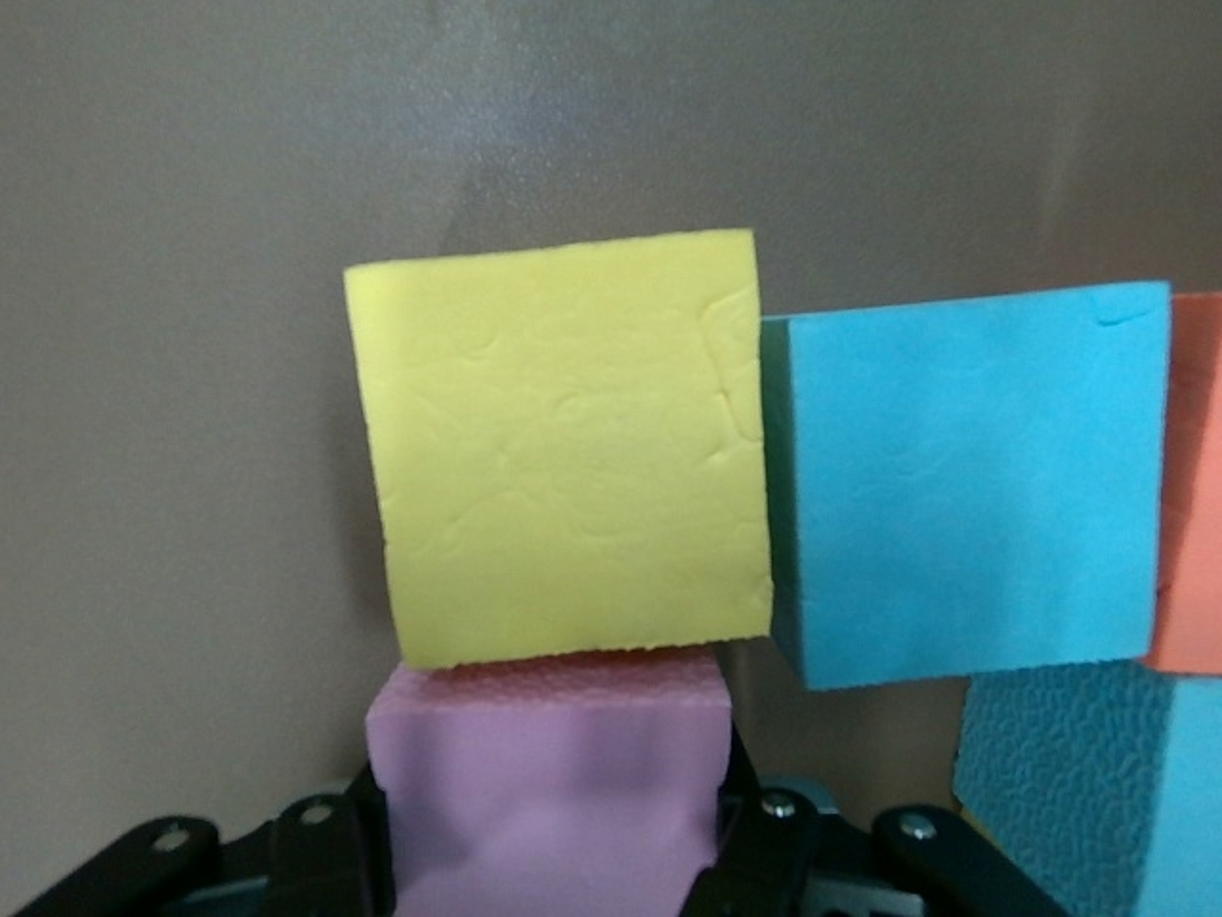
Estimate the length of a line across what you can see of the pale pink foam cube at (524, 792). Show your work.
Actual size ≈ 5.3 cm
Endpoints: (388, 800), (721, 781)
Apparent size = √((721 - 388)² + (800 - 781)²) = 334 px
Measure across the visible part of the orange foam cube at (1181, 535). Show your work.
Actual size ≈ 6.1 cm
Endpoints: (1181, 295), (1181, 673)
Apparent size = 673 - 295 = 378 px
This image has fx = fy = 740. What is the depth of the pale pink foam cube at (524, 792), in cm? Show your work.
Depth = focal length × actual size / apparent size = 740 × 5.3 / 334 = 11.7 cm
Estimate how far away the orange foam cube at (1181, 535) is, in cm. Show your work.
Depth = focal length × actual size / apparent size = 740 × 6.1 / 378 = 11.9 cm
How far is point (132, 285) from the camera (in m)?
0.160
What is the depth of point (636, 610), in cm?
11.1
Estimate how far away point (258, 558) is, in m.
0.172
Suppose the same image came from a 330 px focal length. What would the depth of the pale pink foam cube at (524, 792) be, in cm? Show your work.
Depth = focal length × actual size / apparent size = 330 × 5.3 / 334 = 5.2 cm
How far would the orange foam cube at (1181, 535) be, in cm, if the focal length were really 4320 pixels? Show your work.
Depth = focal length × actual size / apparent size = 4320 × 6.1 / 378 = 69.7 cm
